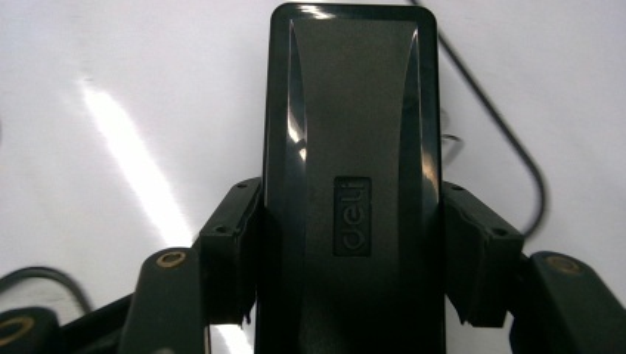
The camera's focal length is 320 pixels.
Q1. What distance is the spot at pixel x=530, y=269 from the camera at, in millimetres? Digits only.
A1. 61

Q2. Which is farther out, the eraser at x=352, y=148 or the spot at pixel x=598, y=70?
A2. spot at pixel x=598, y=70

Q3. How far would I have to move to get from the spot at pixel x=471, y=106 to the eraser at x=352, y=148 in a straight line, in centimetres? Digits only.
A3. 7.2

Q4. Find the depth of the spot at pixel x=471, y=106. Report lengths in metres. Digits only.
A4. 0.123

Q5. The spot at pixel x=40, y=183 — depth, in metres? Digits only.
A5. 0.117

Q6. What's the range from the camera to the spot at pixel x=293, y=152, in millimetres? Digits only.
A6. 78

